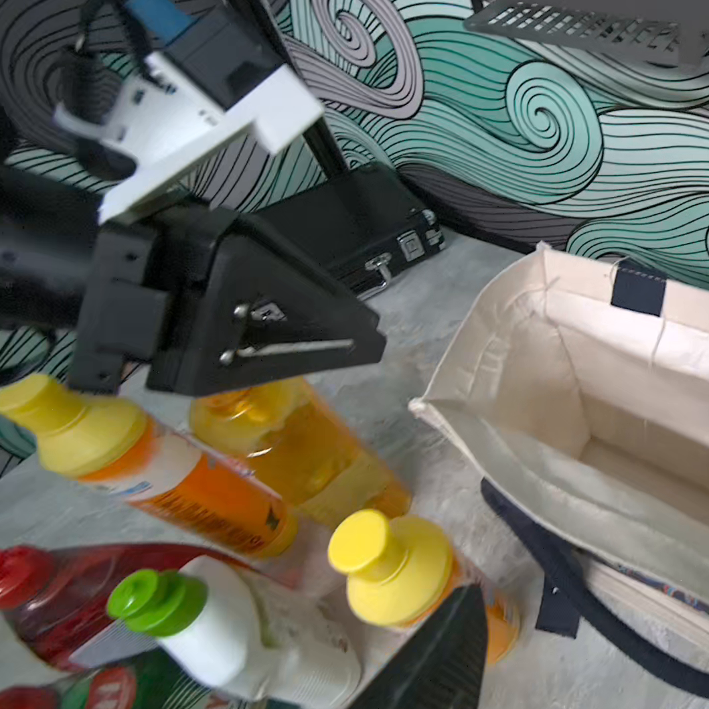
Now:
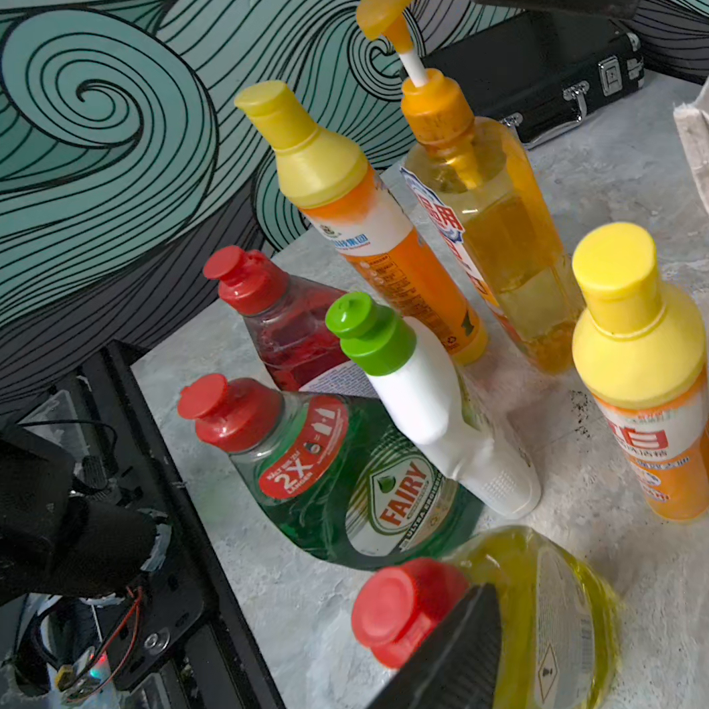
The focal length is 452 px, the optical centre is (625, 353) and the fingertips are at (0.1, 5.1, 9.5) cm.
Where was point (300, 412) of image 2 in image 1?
[80, 698]
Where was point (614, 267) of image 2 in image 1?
[354, 551]
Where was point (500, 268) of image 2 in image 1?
[298, 483]
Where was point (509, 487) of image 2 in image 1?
[323, 681]
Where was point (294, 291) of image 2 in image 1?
[62, 568]
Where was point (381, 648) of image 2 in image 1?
out of view
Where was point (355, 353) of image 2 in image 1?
[140, 626]
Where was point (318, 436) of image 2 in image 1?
out of view
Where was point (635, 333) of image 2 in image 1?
[387, 578]
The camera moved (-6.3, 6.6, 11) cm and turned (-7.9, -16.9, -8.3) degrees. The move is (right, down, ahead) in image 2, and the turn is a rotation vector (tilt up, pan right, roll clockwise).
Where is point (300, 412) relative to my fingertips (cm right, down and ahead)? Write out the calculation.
In image 1: (80, 698)
Lens distortion: small, but non-square pixels can throw off triangulation
Depth by eye ≈ 22.0 cm
Right of the camera ≈ -15.9 cm
Down from the camera ≈ 2.7 cm
Offset = (right, down, depth) − fingertips = (-15.9, 2.7, 22.0) − (0.1, 5.1, 9.5) = (-16.0, -2.4, 12.5) cm
Between the fingers? no
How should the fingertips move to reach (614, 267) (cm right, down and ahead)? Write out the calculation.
In image 1: (354, 551)
Lens distortion: small, but non-square pixels can throw off triangulation
Depth by eye ≈ 14.1 cm
Right of the camera ≈ -0.3 cm
Down from the camera ≈ -2.5 cm
Offset = (right, down, depth) − fingertips = (-0.3, -2.5, 14.1) − (0.1, 5.1, 9.5) = (-0.4, -7.6, 4.6) cm
Between the fingers? no
